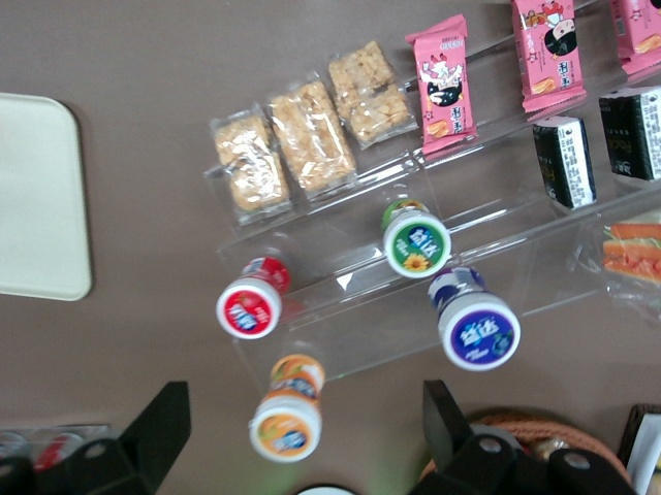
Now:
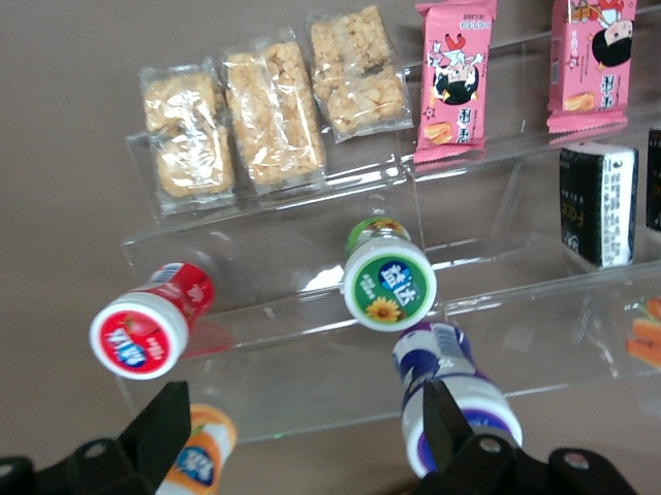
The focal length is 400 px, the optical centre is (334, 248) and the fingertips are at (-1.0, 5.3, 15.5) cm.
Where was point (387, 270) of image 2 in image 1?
[414, 234]
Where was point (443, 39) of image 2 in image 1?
[430, 60]
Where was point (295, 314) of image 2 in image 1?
[351, 281]
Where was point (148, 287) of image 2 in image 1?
[246, 275]
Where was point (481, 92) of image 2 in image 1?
[465, 92]
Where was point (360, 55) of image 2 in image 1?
[369, 80]
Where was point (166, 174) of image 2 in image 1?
[240, 195]
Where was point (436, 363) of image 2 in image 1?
[456, 290]
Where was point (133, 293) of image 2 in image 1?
[239, 280]
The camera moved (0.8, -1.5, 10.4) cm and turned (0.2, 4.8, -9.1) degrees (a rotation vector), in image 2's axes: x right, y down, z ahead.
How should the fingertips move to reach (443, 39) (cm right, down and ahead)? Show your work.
Same point in image 1: (430, 60)
Lens distortion: small
With the camera's turn undone = (430, 60) rotated by (-0.2, -4.8, 9.1) degrees = (423, 80)
Disparity in y = 80 - 39 = 41 px
Pixels from centre = 80 - 248 = -168 px
Depth = (focal length · move down - pixels from centre · move ahead) / disparity = (400 · (-1.5) - (-168) · 10.4) / 41 = (-600 - (-1747.2)) / 41 = 1147.2 / 41 = 28.0 cm
Right of the camera ≈ 7.7 cm
Down from the camera ≈ -14.8 cm
From the fingertips = (right, down, depth) - fingertips = (7.7, -14.8, 28.0) - (-1.0, 5.3, 15.5) = (8.7, -20.1, 12.5) cm
Between the fingers? no
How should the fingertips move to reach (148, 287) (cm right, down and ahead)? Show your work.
Same point in image 1: (246, 275)
Lens distortion: small
With the camera's turn undone = (246, 275) rotated by (-0.2, -4.8, 9.1) degrees = (207, 260)
Disparity in x = 207 - 148 = 59 px
Pixels from centre = 207 - 334 = -127 px
Depth = (focal length · move right - pixels from centre · move ahead) / disparity = (400 · 0.8 - (-127) · 10.4) / 59 = (320 - (-1320.8)) / 59 = 1640.8 / 59 = 27.8 cm
Right of the camera ≈ -13.1 cm
Down from the camera ≈ 2.7 cm
From the fingertips = (right, down, depth) - fingertips = (-13.1, 2.7, 27.8) - (-1.0, 5.3, 15.5) = (-12.1, -2.6, 12.3) cm
Between the fingers? no
